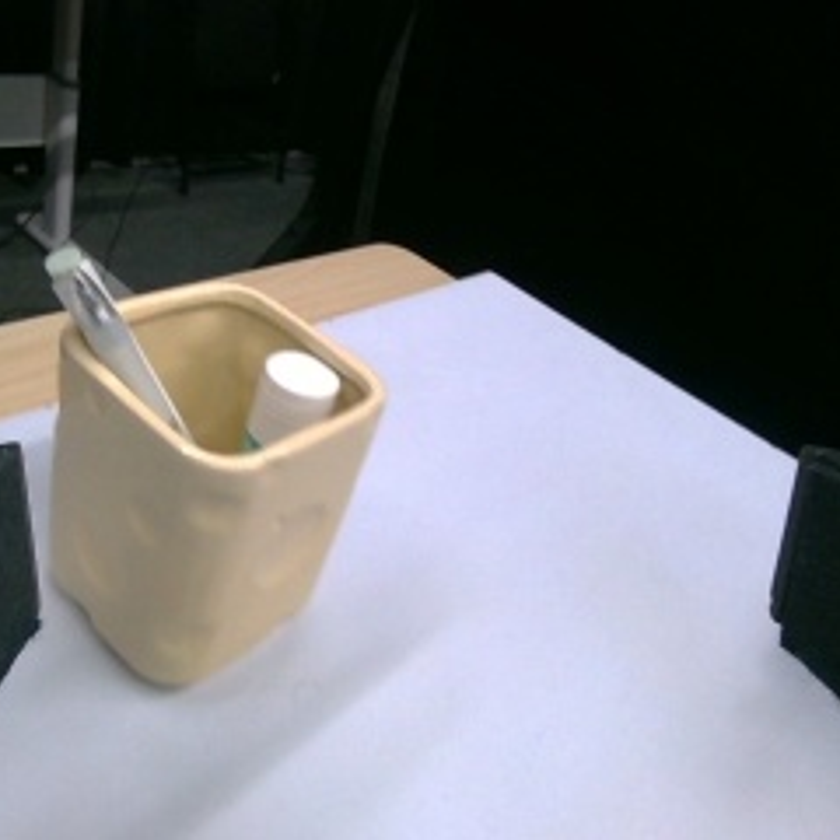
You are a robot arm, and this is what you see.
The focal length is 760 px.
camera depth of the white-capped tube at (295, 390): 24 centimetres
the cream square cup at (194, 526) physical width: 10 centimetres
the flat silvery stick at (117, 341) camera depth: 22 centimetres
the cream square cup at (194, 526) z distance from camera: 21 centimetres
